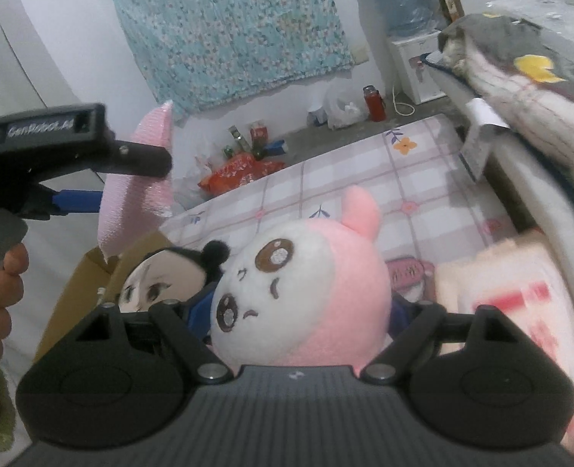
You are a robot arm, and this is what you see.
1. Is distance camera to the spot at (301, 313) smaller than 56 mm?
no
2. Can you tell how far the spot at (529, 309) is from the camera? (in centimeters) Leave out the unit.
13.4
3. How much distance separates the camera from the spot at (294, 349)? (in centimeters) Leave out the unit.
8.9
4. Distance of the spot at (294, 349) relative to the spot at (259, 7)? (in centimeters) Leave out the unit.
164.4
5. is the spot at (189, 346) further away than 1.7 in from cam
yes
